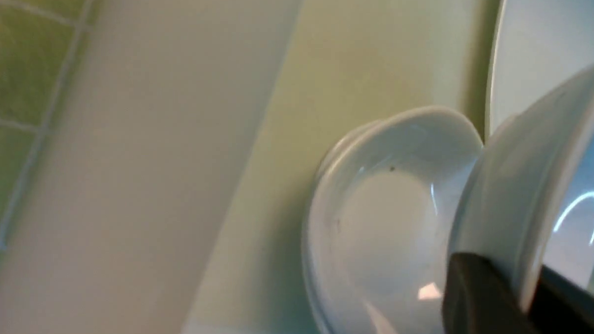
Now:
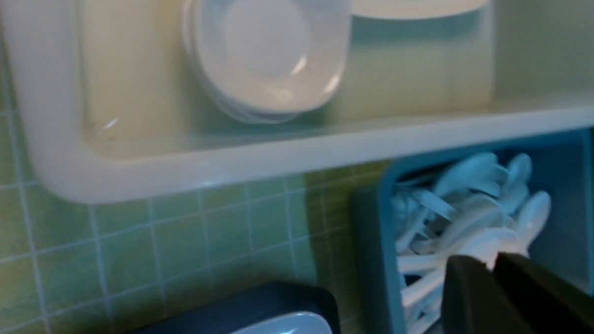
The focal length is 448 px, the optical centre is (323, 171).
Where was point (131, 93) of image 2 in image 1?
[236, 255]
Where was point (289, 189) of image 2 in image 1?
out of view
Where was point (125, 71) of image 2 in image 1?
[240, 219]
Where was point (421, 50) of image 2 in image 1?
out of view
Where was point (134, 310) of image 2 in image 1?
out of view
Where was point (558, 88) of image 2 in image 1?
out of view
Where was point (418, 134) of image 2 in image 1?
out of view
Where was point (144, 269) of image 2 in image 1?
out of view
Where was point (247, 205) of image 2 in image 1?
out of view
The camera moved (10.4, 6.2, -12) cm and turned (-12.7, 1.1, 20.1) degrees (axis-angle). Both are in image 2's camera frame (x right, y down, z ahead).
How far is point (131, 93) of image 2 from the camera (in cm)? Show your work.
In image 1: (236, 255)
Lens distortion: small
Without the rotation = (236, 255) rotated by (12.7, -1.1, -20.1) degrees = (246, 182)
Shift in x = 246 − 131 = 115 px
Pixels from centre = 246 − 323 = -77 px
Depth = (focal length × move right − pixels from centre × move ahead) / shift = (448 × 10.4 − (-77) × (-12)) / 115 = (4659.2 − 924) / 115 = 3735.2 / 115 = 32.5 cm
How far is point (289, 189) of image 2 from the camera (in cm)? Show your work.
In image 1: out of view, so can't triangulate
Estimated depth ≈ 37.3 cm
